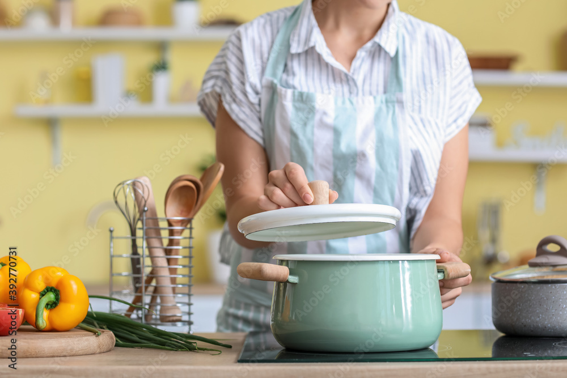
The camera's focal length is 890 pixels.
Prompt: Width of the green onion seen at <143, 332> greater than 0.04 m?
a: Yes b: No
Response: a

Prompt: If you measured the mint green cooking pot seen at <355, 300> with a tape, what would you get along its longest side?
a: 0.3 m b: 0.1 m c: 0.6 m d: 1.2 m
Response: a

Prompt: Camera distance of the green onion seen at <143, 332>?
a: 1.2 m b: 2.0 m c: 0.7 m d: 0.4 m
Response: a

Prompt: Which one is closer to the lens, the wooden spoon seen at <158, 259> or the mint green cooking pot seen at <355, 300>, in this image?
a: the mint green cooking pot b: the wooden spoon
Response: a

